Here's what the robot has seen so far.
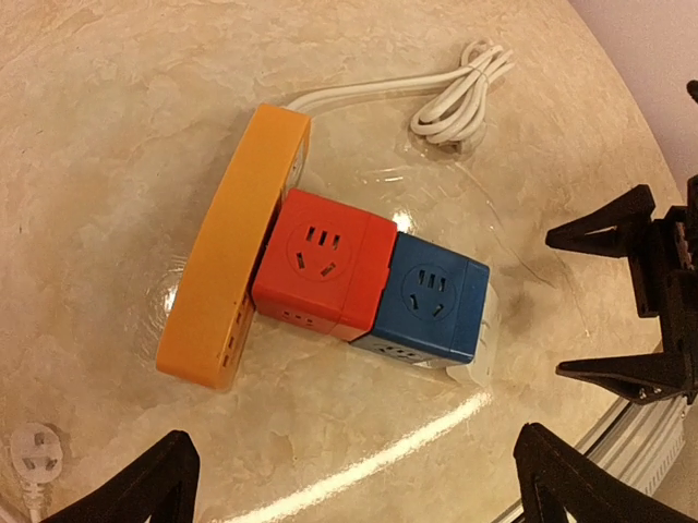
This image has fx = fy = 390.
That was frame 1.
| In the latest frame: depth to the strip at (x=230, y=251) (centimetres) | 17.5 |
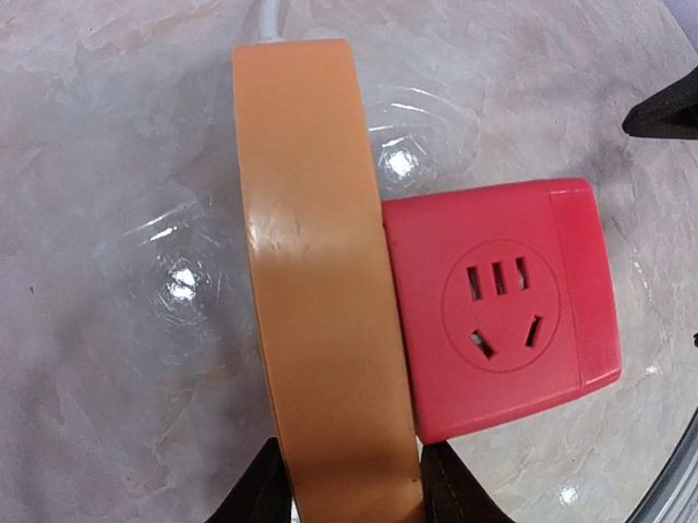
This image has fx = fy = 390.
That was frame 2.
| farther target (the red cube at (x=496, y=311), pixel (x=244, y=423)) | pixel (x=244, y=423) |
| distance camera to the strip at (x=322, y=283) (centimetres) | 8.2 |
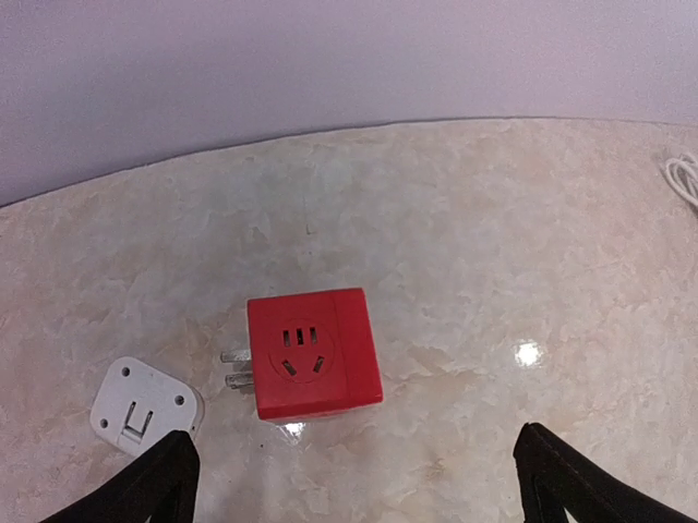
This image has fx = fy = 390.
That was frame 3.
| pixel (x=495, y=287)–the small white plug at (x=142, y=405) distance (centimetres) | 24.7 |
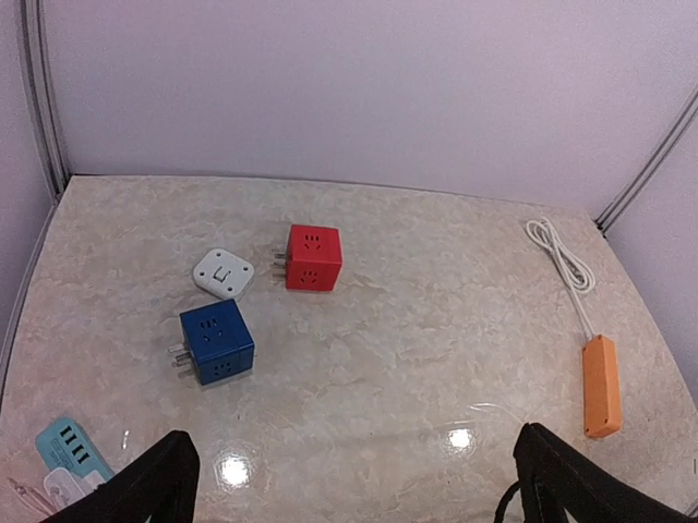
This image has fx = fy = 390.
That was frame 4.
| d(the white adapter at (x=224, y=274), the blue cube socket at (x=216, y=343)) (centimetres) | 12.3 |
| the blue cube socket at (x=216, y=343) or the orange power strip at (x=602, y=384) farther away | orange power strip |
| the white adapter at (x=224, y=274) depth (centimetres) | 44.1 |
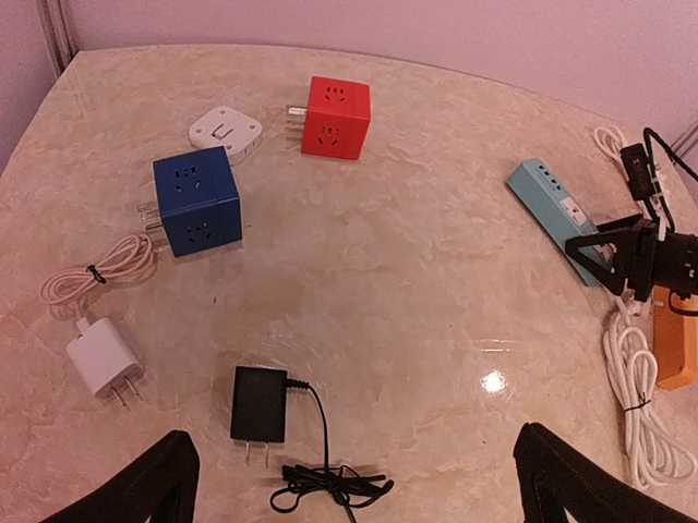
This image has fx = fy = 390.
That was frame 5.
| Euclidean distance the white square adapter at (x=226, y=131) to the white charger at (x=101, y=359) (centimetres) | 23.8 |
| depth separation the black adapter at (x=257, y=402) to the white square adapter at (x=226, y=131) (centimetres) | 11.8 |
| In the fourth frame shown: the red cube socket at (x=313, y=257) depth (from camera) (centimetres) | 43.7 |
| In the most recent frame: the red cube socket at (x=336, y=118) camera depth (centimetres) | 33.0 |
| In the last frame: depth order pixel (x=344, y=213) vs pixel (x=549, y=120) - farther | pixel (x=549, y=120) |
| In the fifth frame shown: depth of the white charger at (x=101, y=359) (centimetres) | 21.7 |
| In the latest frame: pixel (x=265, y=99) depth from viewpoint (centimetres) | 40.4 |
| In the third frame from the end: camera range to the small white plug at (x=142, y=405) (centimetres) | 19.3 |
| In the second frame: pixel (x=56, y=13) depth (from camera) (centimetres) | 11.8 |
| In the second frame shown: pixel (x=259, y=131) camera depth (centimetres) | 8.4 |
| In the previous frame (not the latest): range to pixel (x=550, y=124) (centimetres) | 61.0 |
